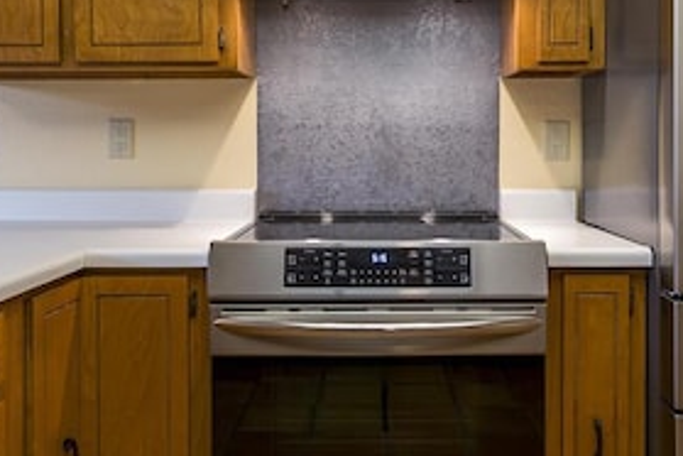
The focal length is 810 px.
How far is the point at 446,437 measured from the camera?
1.91 meters

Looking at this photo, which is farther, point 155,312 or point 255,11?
point 255,11

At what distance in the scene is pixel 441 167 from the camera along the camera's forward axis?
2562mm

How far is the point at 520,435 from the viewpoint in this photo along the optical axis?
192 cm

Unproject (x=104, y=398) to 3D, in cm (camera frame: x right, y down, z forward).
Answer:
(-56, 40, 198)

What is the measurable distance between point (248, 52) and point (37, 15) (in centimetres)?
60

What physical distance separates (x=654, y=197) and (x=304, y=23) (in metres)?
1.23

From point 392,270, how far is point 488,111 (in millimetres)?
883

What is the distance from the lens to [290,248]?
1900 millimetres

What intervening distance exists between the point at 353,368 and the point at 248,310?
280 mm

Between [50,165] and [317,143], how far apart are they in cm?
86

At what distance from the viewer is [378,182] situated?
2574mm

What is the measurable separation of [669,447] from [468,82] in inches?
48.3

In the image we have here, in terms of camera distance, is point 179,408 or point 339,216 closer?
point 179,408

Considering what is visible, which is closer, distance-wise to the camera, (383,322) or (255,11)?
(383,322)

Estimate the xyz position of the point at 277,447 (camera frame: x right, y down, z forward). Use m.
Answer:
(-0.14, 0.50, 1.94)

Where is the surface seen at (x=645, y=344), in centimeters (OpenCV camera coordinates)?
(72, 27, 192)

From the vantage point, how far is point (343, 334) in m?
1.86

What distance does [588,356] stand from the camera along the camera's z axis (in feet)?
6.33

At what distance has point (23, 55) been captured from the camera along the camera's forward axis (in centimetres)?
223

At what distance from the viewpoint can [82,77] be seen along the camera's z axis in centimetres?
247
